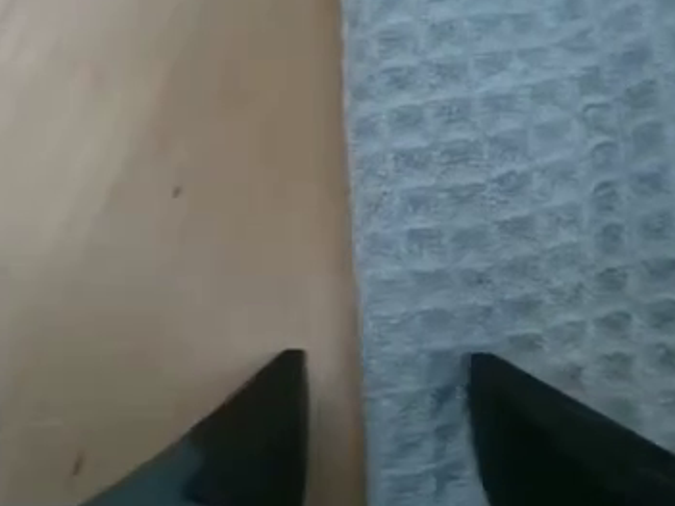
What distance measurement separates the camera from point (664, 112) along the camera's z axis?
4.10 inches

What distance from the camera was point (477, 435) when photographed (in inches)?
3.78

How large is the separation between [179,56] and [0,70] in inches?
1.12

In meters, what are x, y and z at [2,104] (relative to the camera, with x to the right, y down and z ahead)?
(-0.052, -0.023, 0.096)

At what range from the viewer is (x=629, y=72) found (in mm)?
106

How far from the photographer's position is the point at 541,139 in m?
0.106

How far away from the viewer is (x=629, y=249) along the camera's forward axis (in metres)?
0.102

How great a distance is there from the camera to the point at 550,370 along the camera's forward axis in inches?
3.98

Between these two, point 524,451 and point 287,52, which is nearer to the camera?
point 524,451

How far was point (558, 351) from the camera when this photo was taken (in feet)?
0.333

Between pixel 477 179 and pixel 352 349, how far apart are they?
0.116 ft

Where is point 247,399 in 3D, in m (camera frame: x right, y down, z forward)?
(-0.012, 0.020, 0.083)

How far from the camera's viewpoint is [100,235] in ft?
0.322

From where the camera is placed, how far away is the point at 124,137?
0.102m

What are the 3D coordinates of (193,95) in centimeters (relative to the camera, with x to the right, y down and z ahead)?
(-2.5, -2.7, 10.8)

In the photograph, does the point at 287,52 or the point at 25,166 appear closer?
the point at 25,166

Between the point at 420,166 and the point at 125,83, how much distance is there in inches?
2.01

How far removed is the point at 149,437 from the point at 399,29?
0.261ft

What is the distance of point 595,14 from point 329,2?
1.87 inches

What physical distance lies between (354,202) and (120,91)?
0.043 metres
